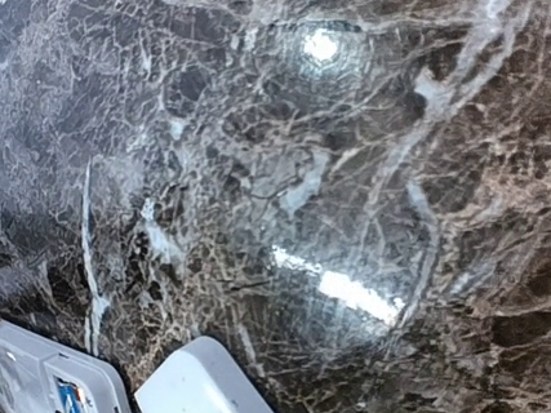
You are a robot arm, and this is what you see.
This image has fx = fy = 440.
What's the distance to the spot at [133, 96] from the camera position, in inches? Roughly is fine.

4in

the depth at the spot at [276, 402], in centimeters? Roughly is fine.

10cm

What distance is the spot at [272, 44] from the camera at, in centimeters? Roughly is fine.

9cm

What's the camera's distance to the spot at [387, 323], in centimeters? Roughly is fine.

8cm

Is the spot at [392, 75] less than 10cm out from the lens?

Yep

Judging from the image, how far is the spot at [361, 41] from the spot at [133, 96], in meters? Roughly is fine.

0.07m

